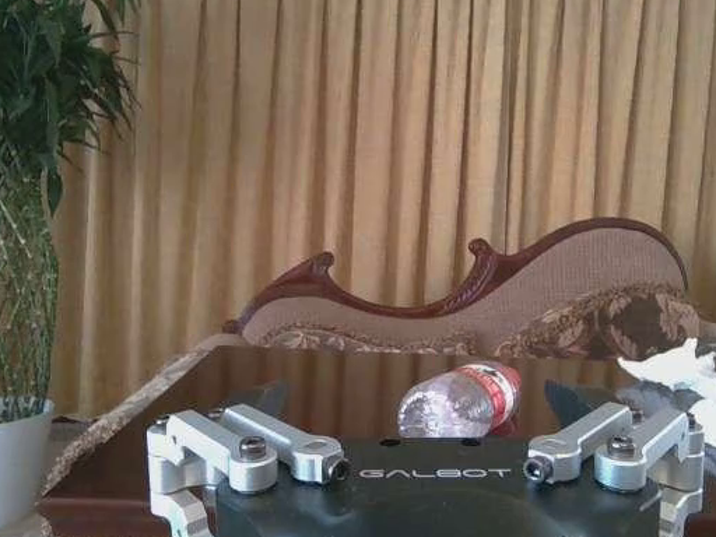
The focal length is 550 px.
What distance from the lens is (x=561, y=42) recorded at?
2.520m

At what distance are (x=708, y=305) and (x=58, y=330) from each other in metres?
3.019

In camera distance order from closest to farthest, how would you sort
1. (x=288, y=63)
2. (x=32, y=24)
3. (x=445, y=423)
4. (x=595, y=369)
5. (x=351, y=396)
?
(x=445, y=423) < (x=351, y=396) < (x=595, y=369) < (x=32, y=24) < (x=288, y=63)

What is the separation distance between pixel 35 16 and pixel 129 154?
825 mm

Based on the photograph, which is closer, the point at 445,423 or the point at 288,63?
the point at 445,423

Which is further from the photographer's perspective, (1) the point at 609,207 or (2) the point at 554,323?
(1) the point at 609,207

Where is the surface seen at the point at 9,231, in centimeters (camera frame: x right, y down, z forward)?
(-110.6, -11.8, 180.2)

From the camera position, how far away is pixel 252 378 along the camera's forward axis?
25.46 inches

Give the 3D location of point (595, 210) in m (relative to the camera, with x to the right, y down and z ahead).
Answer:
(1.100, -0.268, 2.480)

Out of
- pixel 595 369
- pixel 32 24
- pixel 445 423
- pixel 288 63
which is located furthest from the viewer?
pixel 288 63

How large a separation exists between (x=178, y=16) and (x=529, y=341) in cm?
202.6

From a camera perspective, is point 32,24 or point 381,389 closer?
point 381,389

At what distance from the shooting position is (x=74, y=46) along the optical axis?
5.840ft

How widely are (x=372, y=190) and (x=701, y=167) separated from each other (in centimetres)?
160.1

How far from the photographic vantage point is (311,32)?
8.077ft

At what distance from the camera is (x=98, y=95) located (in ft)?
6.765

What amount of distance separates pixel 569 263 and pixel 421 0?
138.4 centimetres

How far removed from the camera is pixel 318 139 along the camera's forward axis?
2501 millimetres

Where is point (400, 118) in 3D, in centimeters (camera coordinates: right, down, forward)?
(19.8, -68.5, 249.3)

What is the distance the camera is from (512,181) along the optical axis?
99.70 inches

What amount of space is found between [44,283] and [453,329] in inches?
55.90

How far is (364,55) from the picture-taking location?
247.1 cm

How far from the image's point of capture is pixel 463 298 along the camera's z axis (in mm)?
2013
